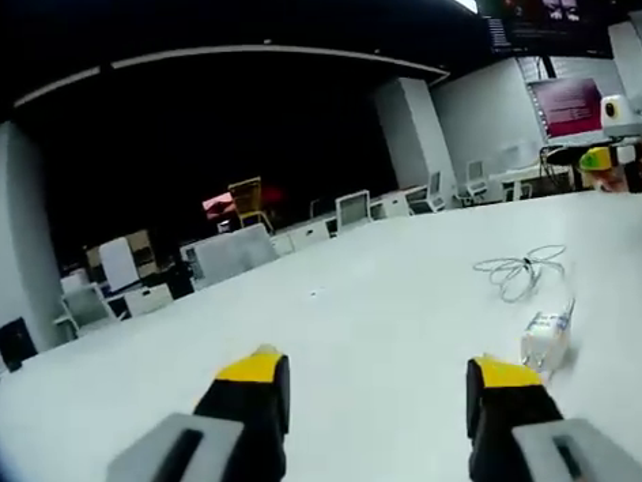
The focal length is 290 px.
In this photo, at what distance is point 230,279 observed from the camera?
3.392ft

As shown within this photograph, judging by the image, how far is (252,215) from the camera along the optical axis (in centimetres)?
297.2

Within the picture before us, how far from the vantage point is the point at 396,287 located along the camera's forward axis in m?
0.466

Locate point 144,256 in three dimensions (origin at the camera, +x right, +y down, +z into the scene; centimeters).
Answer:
(-188.5, 19.1, 262.4)

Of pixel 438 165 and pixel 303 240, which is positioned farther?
pixel 438 165

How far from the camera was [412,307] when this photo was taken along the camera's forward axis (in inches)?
14.79

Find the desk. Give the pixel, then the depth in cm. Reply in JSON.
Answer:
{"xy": [378, 308], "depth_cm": 41.1}

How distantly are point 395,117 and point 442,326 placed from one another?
4.380m

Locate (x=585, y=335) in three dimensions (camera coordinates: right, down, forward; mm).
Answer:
(224, 91, 160)

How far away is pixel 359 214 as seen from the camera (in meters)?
2.908

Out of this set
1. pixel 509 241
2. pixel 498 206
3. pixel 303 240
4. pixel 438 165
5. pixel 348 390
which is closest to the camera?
pixel 348 390

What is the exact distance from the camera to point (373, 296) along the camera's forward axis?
1.529 feet

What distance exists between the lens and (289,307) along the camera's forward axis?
0.549 metres

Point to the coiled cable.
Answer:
(524, 271)

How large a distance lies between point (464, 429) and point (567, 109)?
1.020 metres

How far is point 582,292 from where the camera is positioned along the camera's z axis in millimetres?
213

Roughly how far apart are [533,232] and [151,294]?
2.428 metres

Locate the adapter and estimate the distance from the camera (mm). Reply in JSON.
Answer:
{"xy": [546, 338], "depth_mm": 154}

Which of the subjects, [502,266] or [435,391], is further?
[502,266]

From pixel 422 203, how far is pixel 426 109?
1.781 meters
